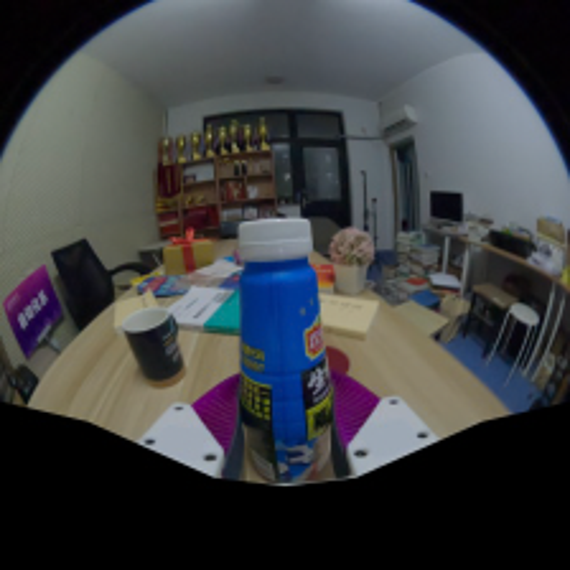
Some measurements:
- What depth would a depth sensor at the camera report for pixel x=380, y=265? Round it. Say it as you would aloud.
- Eleven feet.
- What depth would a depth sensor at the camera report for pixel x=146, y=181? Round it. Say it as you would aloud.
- Eight feet.
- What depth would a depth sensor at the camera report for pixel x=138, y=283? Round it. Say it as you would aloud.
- Two feet.
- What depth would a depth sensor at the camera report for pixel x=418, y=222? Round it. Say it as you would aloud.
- Ten feet.
